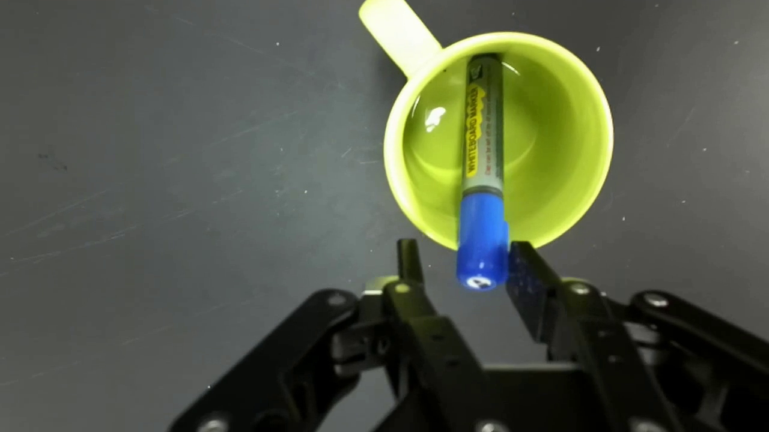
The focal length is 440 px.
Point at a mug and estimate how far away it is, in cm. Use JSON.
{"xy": [559, 132], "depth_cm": 20.3}
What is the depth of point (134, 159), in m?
0.287
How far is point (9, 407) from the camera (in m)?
0.372
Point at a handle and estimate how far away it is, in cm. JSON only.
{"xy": [404, 38], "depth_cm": 17.7}
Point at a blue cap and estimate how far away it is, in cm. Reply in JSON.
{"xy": [482, 252], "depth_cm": 16.9}
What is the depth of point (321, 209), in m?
0.289
